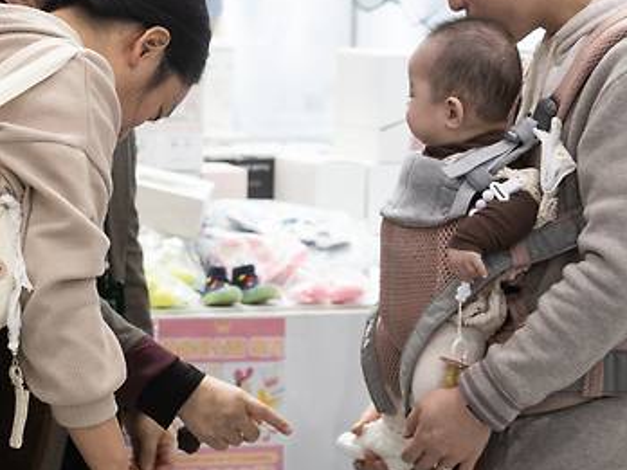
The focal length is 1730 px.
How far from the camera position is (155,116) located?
2.08 meters

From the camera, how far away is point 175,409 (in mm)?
2283

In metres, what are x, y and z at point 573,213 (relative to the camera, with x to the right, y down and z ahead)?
(0.32, -0.03, 2.11)

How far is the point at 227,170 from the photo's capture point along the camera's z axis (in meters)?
4.03

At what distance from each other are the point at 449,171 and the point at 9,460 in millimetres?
681

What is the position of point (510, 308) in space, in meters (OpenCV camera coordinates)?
(0.25, 0.09, 2.17)

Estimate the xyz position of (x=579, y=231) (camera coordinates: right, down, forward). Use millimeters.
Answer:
(320, -4, 2100)

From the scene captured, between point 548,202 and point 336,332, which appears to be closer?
point 548,202

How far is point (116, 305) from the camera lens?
8.29 ft

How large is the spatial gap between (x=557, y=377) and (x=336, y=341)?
136 centimetres

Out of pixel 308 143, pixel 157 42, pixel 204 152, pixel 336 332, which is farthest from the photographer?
pixel 308 143

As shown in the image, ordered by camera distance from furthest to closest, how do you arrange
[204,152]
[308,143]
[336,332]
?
[308,143] > [204,152] > [336,332]

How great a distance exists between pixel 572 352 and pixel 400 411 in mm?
353

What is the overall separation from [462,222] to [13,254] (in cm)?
62

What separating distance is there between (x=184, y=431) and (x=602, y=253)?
2.27 ft

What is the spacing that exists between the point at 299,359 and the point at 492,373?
1324mm

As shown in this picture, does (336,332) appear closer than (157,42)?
No

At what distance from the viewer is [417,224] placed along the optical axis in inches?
87.6

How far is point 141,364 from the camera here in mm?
2283

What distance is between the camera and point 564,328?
2.03 m

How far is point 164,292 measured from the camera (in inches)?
130

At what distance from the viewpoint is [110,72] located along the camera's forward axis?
1848mm
